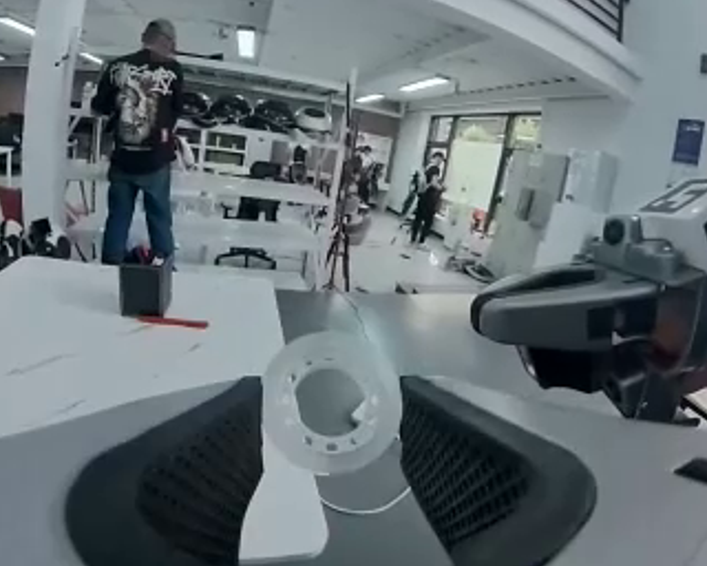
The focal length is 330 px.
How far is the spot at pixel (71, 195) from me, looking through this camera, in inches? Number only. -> 117
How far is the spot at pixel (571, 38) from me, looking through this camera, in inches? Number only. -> 91
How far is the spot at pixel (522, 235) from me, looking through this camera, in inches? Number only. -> 165
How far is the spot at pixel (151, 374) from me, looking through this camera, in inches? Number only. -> 19
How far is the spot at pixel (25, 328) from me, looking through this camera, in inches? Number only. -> 18
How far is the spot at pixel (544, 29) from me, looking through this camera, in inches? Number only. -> 87
